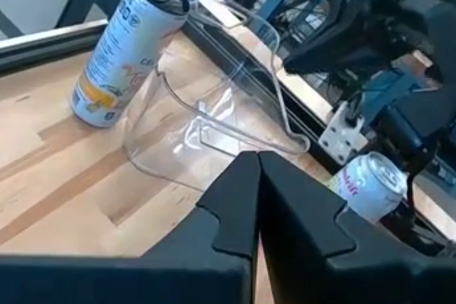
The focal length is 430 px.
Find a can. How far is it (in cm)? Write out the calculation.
Pixel: (151, 13)
Edges: (102, 37), (154, 67)
Apparent size = sqrt((154 - 102)**2 + (67 - 37)**2) = 60 px
Physical size ~ 5.3 cm
Depth = focal length * physical size / apparent size = 430 * 5.3 / 60 = 38.0 cm
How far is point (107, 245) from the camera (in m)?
0.357
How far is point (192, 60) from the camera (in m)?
0.636
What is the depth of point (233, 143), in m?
0.553
